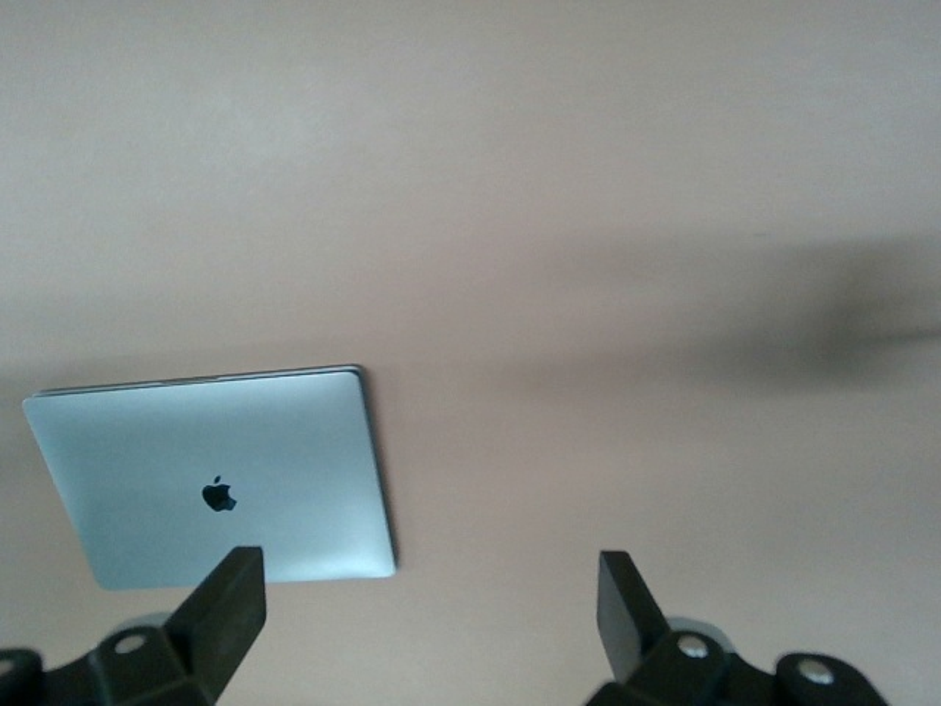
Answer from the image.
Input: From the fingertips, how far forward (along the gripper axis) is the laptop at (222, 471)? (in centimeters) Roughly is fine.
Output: around 35 centimeters
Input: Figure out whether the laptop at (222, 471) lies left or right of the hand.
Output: left
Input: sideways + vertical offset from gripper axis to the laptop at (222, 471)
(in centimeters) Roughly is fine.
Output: 22 centimeters to the left and 9 centimeters down
